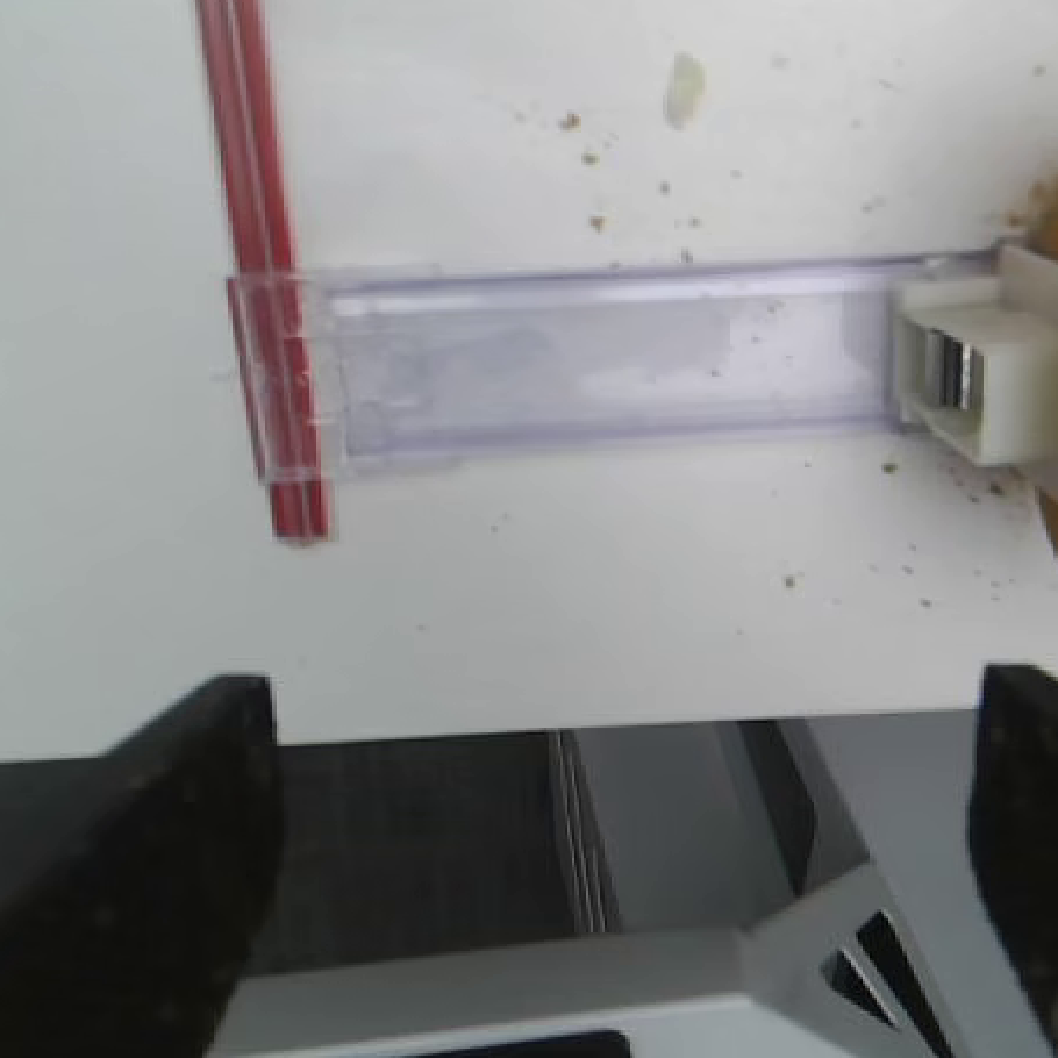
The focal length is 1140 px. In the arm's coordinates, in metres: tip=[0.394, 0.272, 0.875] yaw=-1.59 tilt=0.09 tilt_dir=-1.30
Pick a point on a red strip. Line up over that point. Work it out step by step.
Red strip: pixel (233, 36)
Where the gripper would land: (573, 439)
Error right in the picture ≈ -0.056 m
Error up in the picture ≈ 0.074 m
Picture right, in the arm's axes = (cos(yaw), sin(yaw)) = (cos(-1.59), sin(-1.59)) = (-0.019, -1.000)
Picture up, in the arm's axes = (-sin(yaw), cos(yaw)) = (1.000, -0.019)
Move = error right × picture right + error up × picture up = -0.056 × (-0.019, -1.000) + 0.074 × (1.000, -0.019) = (0.075, 0.055) m
Goal = tip + move = (0.394, 0.272) + (0.075, 0.055) = (0.469, 0.327) m
Length of the move = √(0.075² + 0.055²) = 0.093 m
Lined up already (within 0.02 m)? 0.093 ≥ 0.02, so no
